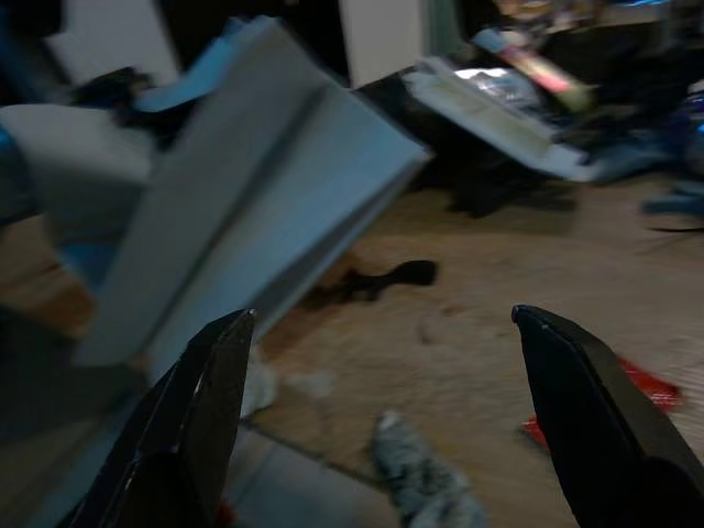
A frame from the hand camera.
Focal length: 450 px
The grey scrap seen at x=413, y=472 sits 7.6 inches from the camera.
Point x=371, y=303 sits 11.9 inches from the camera.
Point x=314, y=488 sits 8.0 inches from the camera.
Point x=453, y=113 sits 14.1 inches from the camera.
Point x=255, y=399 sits 9.9 inches from the camera.
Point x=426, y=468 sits 7.6 inches from the camera.
